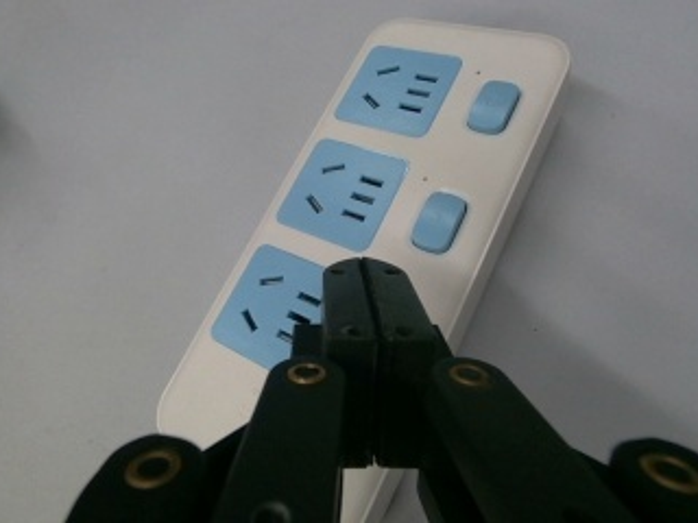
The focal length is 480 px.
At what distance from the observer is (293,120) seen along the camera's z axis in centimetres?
20.7

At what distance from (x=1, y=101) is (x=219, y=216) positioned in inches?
7.98

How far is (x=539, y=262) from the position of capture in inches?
6.16

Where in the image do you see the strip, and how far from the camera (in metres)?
[395,197], 0.145 metres

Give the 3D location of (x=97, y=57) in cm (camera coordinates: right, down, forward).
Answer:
(-15.0, -12.1, 26.9)

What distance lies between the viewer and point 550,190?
165 millimetres

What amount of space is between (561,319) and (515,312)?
0.013 m

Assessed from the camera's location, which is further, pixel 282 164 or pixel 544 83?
pixel 282 164

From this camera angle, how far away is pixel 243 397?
0.132 metres

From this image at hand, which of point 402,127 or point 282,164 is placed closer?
point 402,127

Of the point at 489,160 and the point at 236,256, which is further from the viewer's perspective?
the point at 236,256

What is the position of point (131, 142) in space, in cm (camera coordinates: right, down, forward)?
(-11.0, -6.0, 23.1)

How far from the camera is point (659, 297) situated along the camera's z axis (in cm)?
14.4

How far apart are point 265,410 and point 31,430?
17.5cm

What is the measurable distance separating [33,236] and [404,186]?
19.1 cm

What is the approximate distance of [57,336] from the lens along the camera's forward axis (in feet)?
0.643

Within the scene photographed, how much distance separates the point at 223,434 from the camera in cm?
12.4

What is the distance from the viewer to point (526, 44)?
15.5 centimetres
